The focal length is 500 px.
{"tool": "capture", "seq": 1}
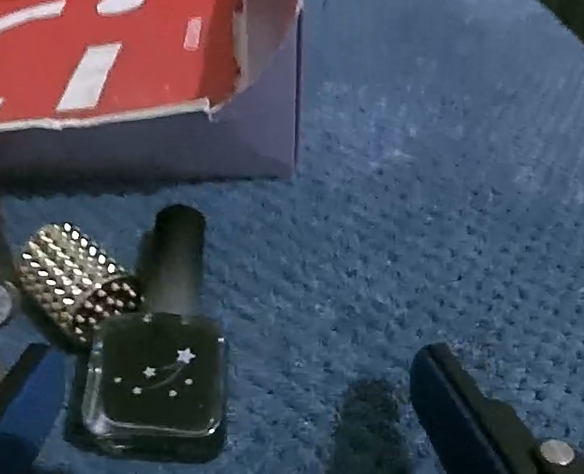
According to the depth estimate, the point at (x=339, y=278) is 15.6 centimetres from the camera.
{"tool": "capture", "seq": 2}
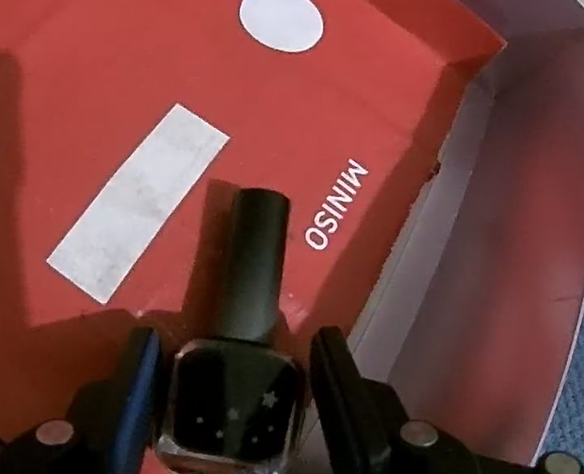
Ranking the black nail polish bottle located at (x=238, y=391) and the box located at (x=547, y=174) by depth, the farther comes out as the box.
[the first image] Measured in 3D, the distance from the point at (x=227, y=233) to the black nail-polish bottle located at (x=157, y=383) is 6.7 centimetres.
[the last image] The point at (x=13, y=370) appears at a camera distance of 11.0 centimetres.
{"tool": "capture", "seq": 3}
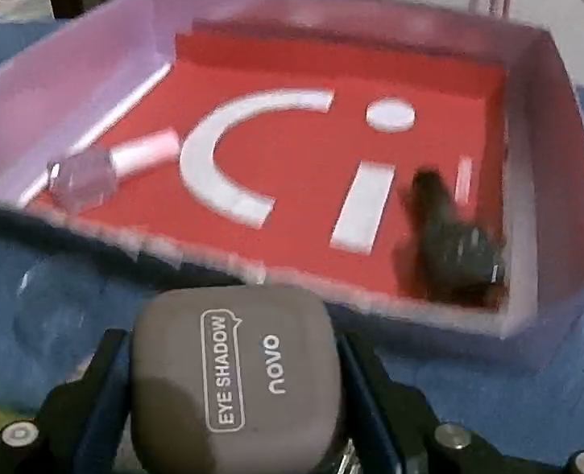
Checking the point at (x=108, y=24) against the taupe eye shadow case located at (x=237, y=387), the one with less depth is the taupe eye shadow case located at (x=237, y=387).
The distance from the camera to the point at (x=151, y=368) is 10.3 centimetres.
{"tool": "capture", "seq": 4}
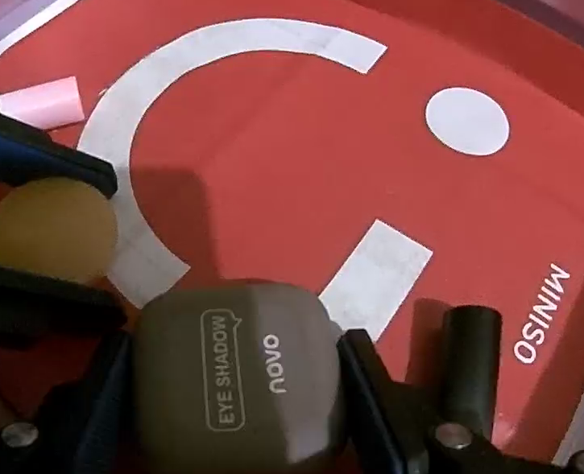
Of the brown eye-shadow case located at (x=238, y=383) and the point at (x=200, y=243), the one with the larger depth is the point at (x=200, y=243).
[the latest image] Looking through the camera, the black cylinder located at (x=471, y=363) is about 11.3 centimetres away.
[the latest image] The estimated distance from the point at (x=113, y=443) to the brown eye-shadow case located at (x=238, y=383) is 3.0 centimetres.
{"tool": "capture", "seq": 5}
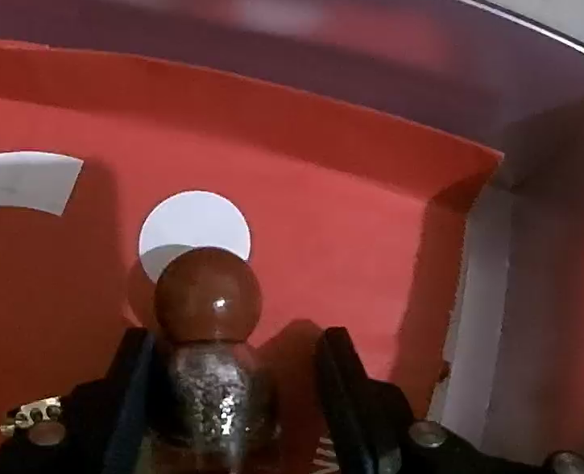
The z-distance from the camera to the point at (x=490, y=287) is 13.7 centimetres.
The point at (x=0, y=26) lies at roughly 13.1 centimetres from the camera.
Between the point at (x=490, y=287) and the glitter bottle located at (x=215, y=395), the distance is 8.5 centimetres.
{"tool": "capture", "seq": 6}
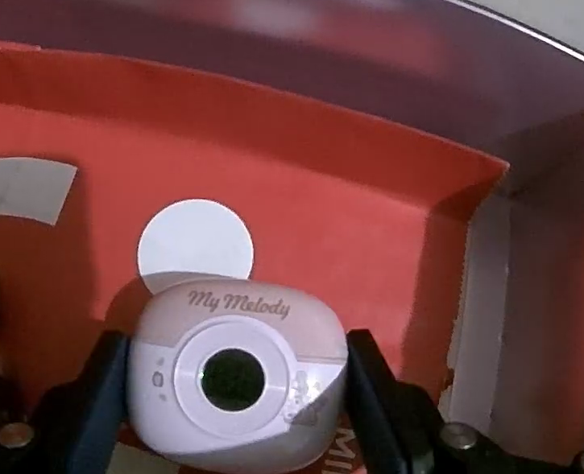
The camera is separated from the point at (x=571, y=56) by 9.8 centimetres.
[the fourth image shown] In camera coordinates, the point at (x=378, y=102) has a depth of 17.5 centimetres.
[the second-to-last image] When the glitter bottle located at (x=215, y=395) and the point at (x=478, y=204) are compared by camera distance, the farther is the point at (x=478, y=204).
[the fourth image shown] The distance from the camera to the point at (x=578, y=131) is 16.8 centimetres.
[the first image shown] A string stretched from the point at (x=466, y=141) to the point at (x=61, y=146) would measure 16.4 centimetres.
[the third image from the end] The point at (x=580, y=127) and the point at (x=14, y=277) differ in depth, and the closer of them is the point at (x=14, y=277).
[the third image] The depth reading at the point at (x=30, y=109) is 28.0 centimetres.
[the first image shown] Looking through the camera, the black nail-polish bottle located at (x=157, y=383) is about 10.9 centimetres away.
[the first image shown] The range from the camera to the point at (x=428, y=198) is 18.1 centimetres.
